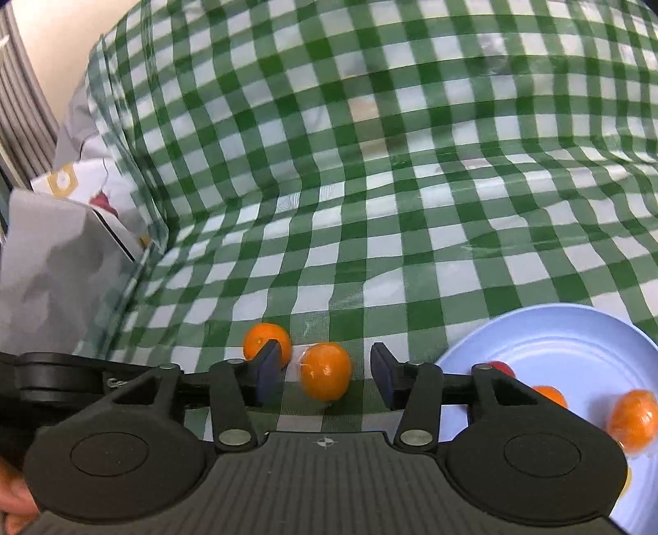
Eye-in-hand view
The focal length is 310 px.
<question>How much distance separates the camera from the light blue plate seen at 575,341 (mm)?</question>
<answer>150</answer>
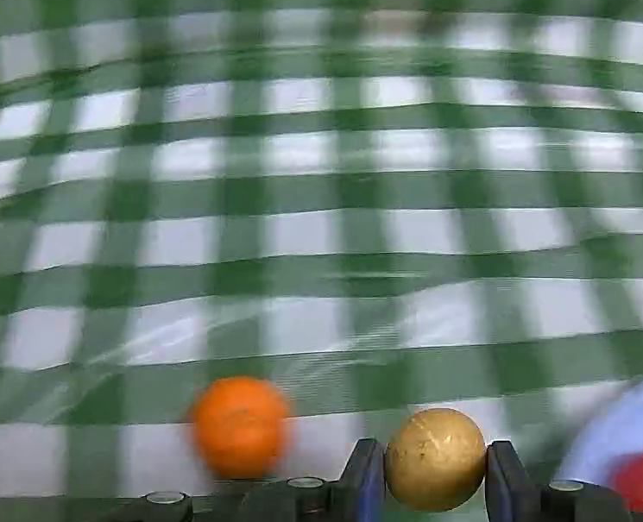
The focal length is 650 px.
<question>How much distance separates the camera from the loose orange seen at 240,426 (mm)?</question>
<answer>231</answer>
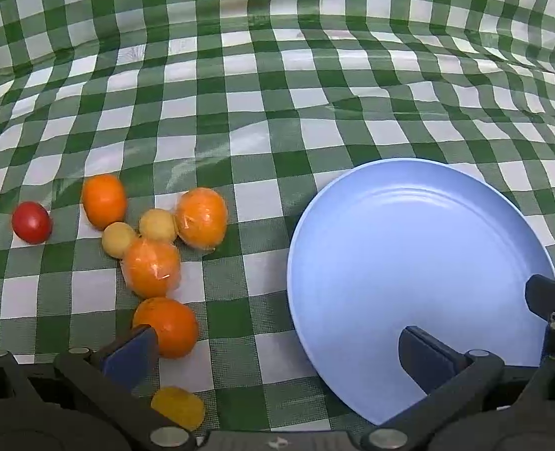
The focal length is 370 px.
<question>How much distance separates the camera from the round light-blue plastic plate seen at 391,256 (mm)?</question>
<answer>259</answer>
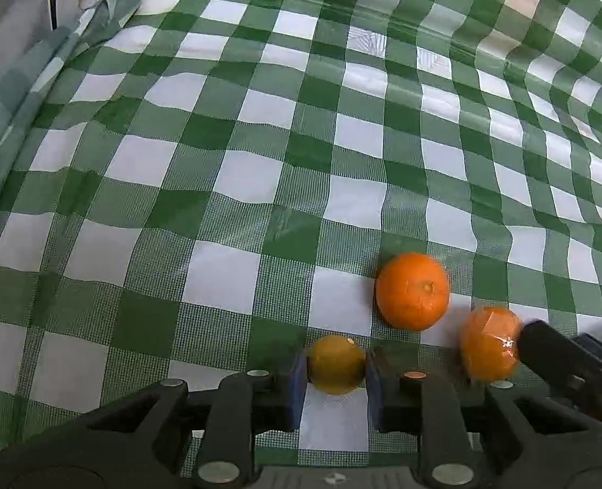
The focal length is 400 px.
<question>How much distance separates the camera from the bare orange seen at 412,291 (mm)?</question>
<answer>182</answer>
